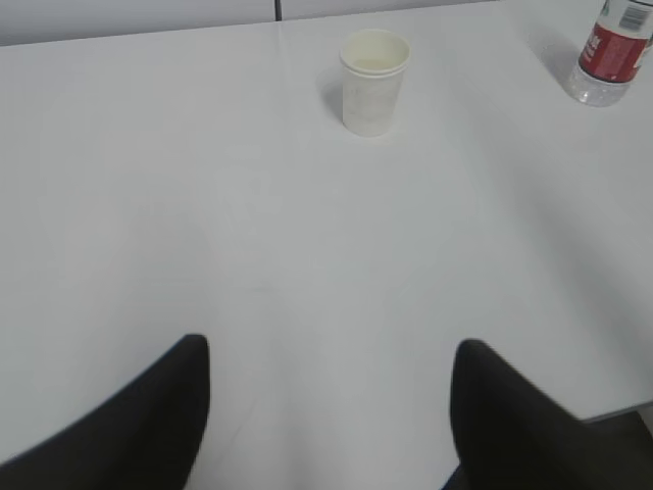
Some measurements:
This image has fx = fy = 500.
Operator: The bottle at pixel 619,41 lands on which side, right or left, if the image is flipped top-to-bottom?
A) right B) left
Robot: A
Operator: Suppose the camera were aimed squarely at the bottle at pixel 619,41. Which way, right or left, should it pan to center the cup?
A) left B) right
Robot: A
